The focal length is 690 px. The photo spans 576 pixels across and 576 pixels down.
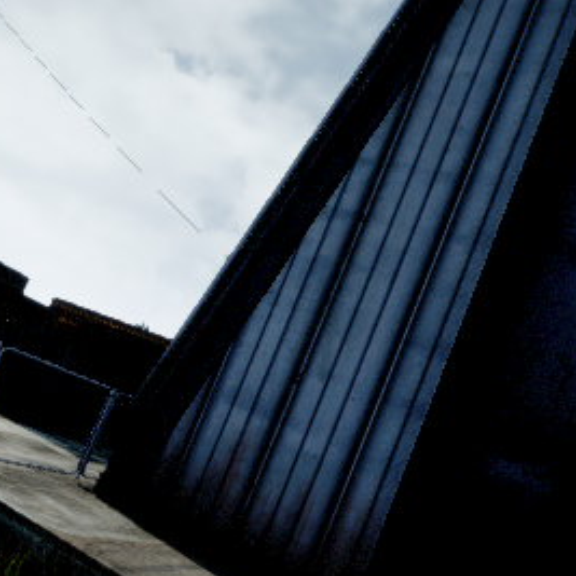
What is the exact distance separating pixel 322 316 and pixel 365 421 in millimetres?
1793

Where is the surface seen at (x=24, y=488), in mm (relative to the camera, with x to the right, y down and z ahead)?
(-3639, 2786, 8889)

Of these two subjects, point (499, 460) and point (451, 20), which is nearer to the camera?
point (499, 460)

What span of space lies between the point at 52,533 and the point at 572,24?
10.3m

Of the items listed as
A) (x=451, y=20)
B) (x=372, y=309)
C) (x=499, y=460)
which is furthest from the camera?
(x=451, y=20)

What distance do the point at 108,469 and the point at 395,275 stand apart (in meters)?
5.49

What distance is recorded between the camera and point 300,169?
11674 mm

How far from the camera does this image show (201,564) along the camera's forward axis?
30.2 feet

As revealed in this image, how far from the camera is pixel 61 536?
7.33 meters

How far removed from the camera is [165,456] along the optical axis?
10.9 meters

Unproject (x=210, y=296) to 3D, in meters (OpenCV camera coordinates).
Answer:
(-1.33, 0.18, 11.28)

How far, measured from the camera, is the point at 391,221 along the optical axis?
36.6 ft

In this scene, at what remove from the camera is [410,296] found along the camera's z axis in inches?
419

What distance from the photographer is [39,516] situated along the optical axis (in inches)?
305

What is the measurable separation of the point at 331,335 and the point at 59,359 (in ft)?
41.8

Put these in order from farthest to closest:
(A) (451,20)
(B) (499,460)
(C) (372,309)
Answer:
(A) (451,20) > (C) (372,309) > (B) (499,460)

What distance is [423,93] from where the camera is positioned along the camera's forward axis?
38.6 ft

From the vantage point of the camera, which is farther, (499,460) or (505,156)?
(505,156)

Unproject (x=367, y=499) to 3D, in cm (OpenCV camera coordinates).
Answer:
(106, 300, 976)

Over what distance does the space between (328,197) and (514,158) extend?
8.96 ft

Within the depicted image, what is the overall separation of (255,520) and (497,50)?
26.6 feet

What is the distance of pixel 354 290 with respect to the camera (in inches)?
431
